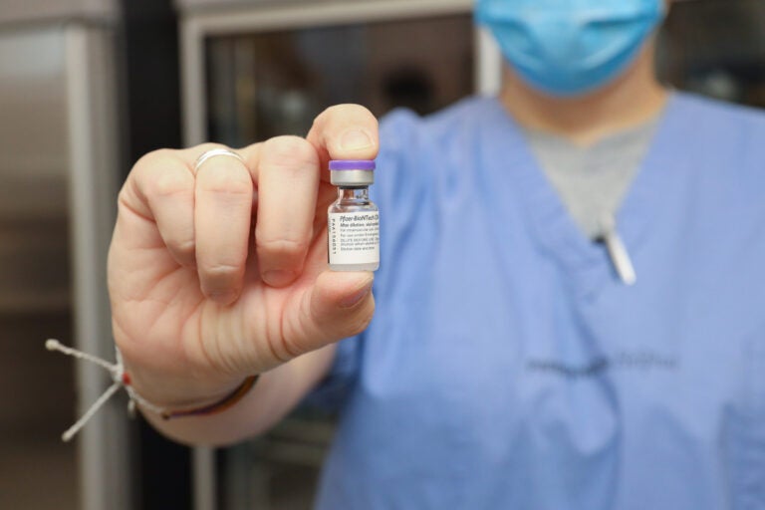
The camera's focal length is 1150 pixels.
[request] how far the vaccine vial at <353, 218> from the silver ring at <214, 154>
Reply in plain English.
[reply] A string stretched from the vaccine vial at <353, 218> to the silver ring at <214, 154> would measure 2.2 inches.
[request] Depth of the spot at <627, 388> from the viewer? Reply in plain English.
[reply] From where the picture was taken, the spot at <627, 388> is about 22.7 inches away.
[request] What's the distance between the purple vial cap at <352, 164> and the spot at <276, 169>? Reply in plain English.
[reply] As the crow flies, the purple vial cap at <352, 164> to the spot at <276, 169> is 1.2 inches.
[request] Tell me the distance from the viewpoint to the vaccine vial at <353, 218>. Reply in plain English.
[reply] From the viewpoint of this photo, the vaccine vial at <353, 218> is 15.4 inches away.
[request] Compute the depth of the silver ring in camera coordinates. Reply in plain English.
[reply] The distance from the camera to the silver ring is 16.0 inches.
[request] Straight-line distance, the spot at <599, 16> to the spot at <623, 253>? Reply in plain English.
[reply] The direct distance between the spot at <599, 16> and the spot at <623, 253> works out to 5.0 inches.
[request] delta depth the spot at <599, 16> vs the purple vial cap at <352, 164>? Reply in plain English.
[reply] Along the depth axis, the spot at <599, 16> lies beyond the purple vial cap at <352, 164> by 8.7 inches.
